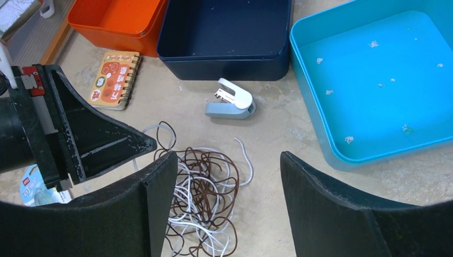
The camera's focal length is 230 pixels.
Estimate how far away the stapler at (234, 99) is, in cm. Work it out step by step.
Actual size ≈ 4.6 cm
Edges: (225, 118), (240, 88)
Size in pixels = √((240 − 225)² + (118 − 88)²) = 34 px
Distance = focal length × actual size ÷ size in pixels = 230 × 4.6 ÷ 34 = 31.1 cm
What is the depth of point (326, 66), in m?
0.317
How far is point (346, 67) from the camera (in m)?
0.310
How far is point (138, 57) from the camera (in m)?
0.400
